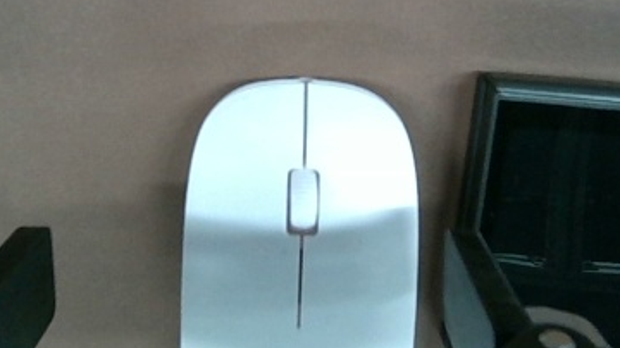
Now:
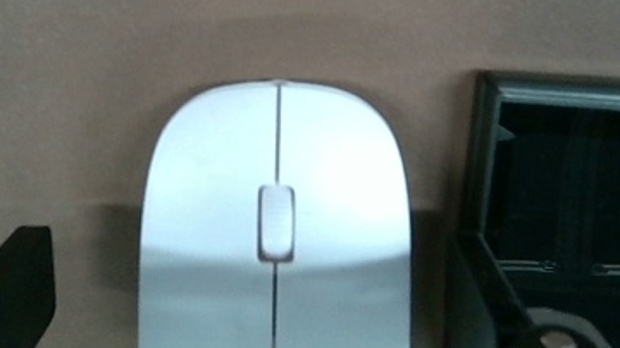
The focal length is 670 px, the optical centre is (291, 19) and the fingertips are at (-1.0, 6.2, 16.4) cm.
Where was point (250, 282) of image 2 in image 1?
[280, 251]
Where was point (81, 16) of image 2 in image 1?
[131, 18]
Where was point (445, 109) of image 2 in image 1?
[449, 105]
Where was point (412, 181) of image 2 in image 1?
[420, 169]
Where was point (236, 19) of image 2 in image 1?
[268, 24]
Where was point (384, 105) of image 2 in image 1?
[396, 101]
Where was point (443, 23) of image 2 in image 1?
[449, 30]
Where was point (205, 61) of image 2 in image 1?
[240, 59]
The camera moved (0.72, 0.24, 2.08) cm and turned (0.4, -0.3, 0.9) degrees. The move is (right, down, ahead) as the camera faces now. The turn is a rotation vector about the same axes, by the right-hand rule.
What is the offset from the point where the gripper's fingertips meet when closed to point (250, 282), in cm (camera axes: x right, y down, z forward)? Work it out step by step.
Match in image 1: (280, 251)
Lens distortion: small
Without the rotation = (280, 251) rotated by (-0.4, 0.3, -0.9) degrees = (287, 256)
Shift in x = 287 - 250 = 37 px
Pixels from centre = 287 - 291 = -4 px
Depth = (focal length · move right - pixels from centre · move ahead) / shift = (670 · 0.72 - (-4) · 2.08) / 37 = (482.4 - (-8.32)) / 37 = 490.72 / 37 = 13.3 cm
Right of the camera = (x - centre x) · depth / focal length = (250 - 291) · 13.3 / 670 = -0.8 cm
Down from the camera = (y - centre y) · depth / focal length = (282 - 19) · 13.3 / 670 = 5.2 cm
Offset = (right, down, depth) - fingertips = (-0.8, 5.2, 13.3) - (-1.0, 6.2, 16.4) = (0.2, -1.0, -3.1) cm
If I closed now, would that point be between the fingertips? maybe
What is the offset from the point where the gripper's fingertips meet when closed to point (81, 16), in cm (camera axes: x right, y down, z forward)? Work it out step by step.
Match in image 1: (131, 18)
Lens distortion: small
Without the rotation = (131, 18) rotated by (-0.4, 0.3, -0.9) degrees = (135, 25)
Shift in x = 135 - 81 = 54 px
Pixels from centre = 135 - 291 = -156 px
Depth = (focal length · move right - pixels from centre · move ahead) / shift = (670 · 0.72 - (-156) · 2.08) / 54 = (482.4 - (-324.48)) / 54 = 806.88 / 54 = 14.9 cm
Right of the camera = (x - centre x) · depth / focal length = (81 - 291) · 14.9 / 670 = -4.7 cm
Down from the camera = (y - centre y) · depth / focal length = (16 - 19) · 14.9 / 670 = -0.1 cm
Offset = (right, down, depth) - fingertips = (-4.7, -0.1, 14.9) - (-1.0, 6.2, 16.4) = (-3.7, -6.3, -1.5) cm
If I closed now, would that point be between the fingertips? no
